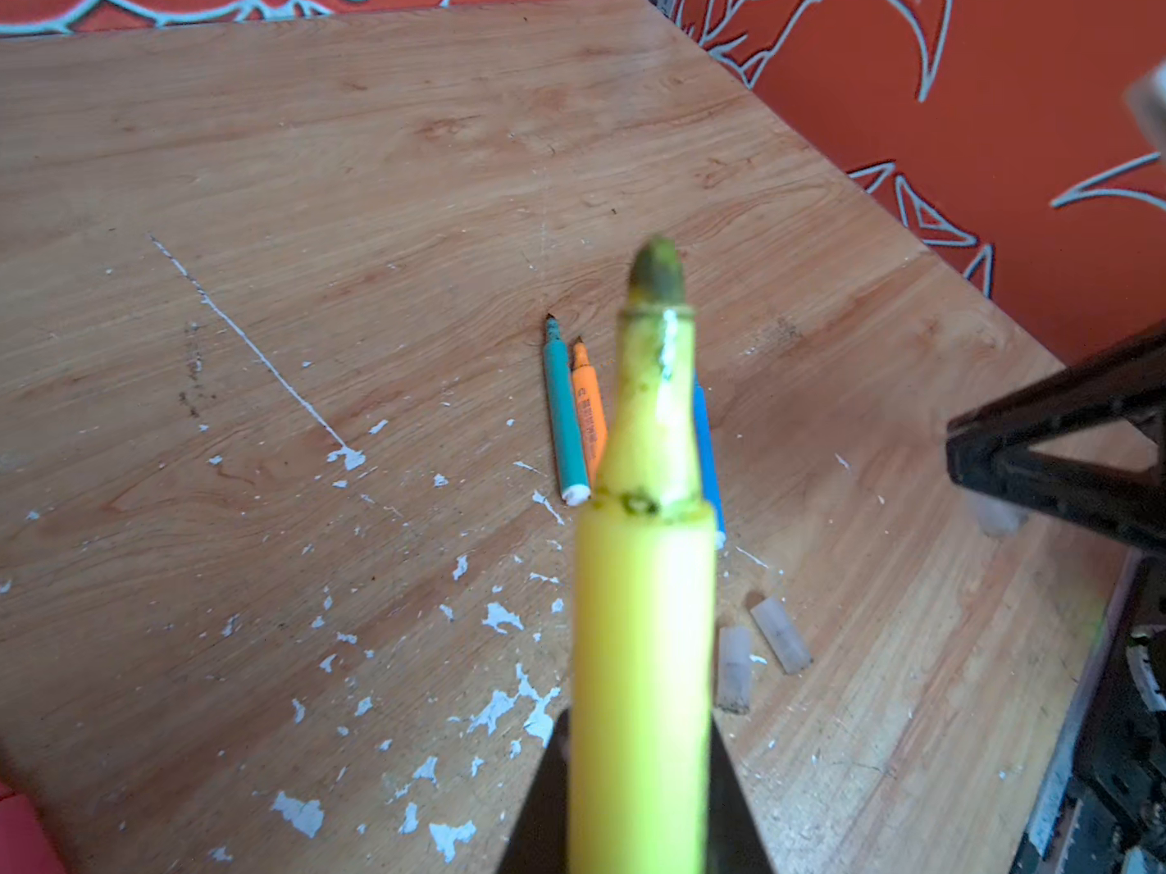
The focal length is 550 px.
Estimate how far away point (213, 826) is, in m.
0.196
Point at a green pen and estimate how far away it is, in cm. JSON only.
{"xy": [557, 366], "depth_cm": 32.8}
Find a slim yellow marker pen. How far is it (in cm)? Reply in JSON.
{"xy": [644, 527], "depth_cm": 5.3}
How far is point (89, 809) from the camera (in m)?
0.190
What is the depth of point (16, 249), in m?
0.284
